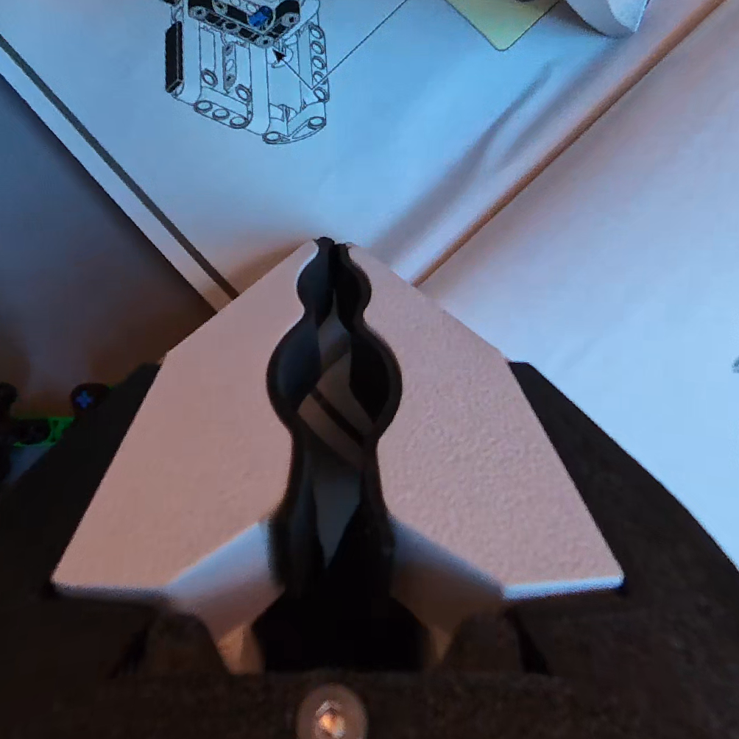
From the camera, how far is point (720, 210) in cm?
13.2

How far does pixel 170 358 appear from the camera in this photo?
0.10 meters

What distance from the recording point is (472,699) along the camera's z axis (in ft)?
0.18

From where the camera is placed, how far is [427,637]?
146mm

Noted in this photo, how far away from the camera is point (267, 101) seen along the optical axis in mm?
152

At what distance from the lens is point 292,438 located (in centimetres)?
8.3

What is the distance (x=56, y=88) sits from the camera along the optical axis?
15.5 cm

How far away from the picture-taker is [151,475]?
0.253 ft

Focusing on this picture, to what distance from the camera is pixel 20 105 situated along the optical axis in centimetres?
16.0
